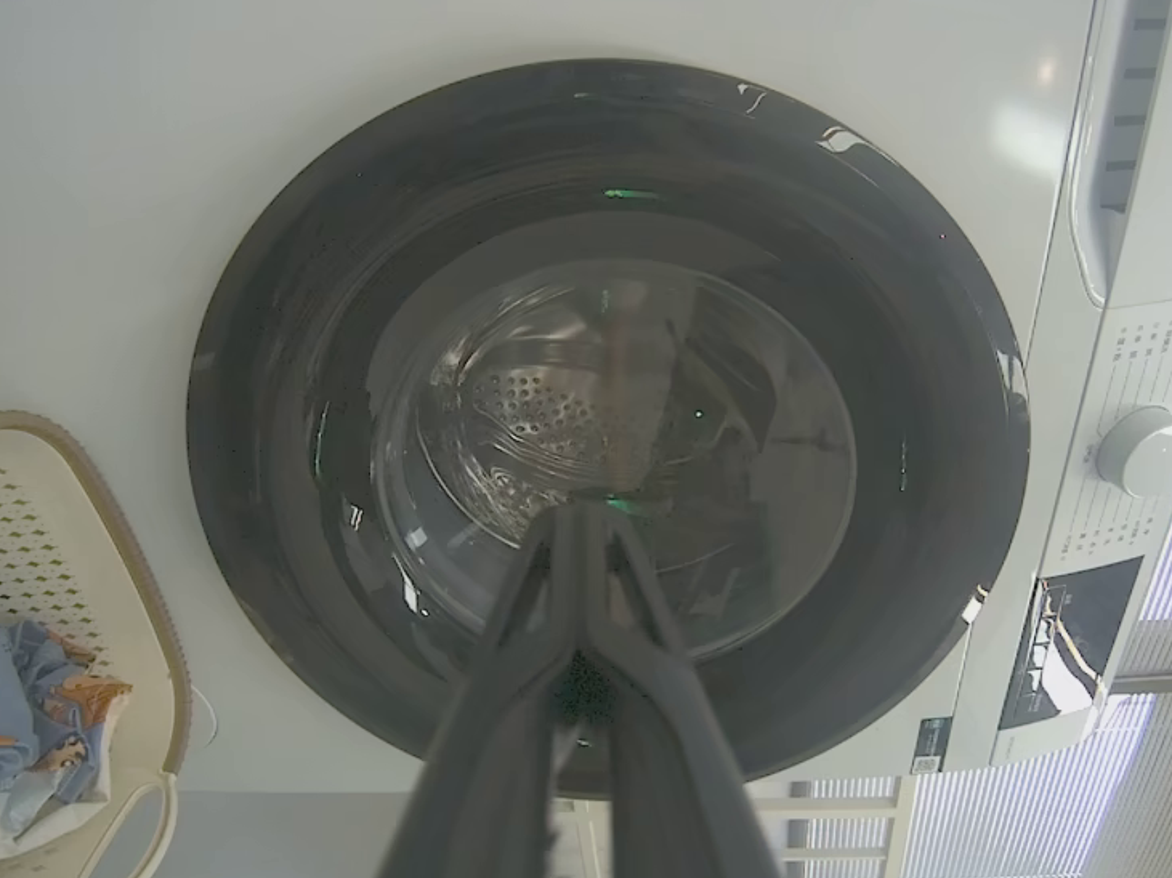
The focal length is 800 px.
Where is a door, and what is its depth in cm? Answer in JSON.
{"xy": [295, 289], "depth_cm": 39.5}
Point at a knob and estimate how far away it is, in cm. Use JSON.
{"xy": [1143, 452], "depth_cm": 44.4}
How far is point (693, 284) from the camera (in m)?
0.431
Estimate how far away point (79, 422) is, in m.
0.469
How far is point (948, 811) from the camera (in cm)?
196.1
